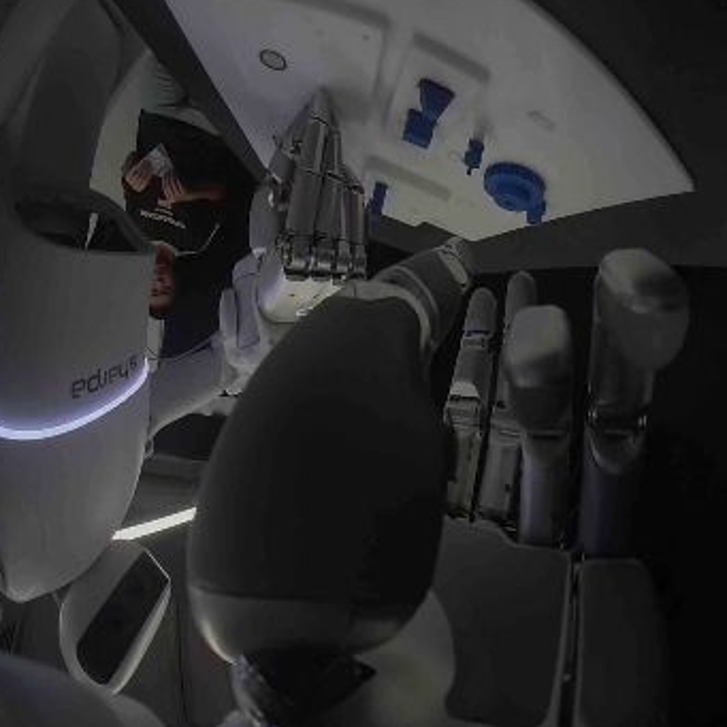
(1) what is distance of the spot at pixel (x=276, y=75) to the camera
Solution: About 18.3 centimetres from the camera.
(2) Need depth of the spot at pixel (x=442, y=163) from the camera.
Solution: The depth is 26.0 centimetres.
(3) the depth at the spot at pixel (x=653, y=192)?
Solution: 13.1 centimetres from the camera.
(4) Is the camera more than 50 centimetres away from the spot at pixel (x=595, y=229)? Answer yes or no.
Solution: No.
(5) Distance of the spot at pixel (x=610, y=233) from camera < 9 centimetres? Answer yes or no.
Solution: No.
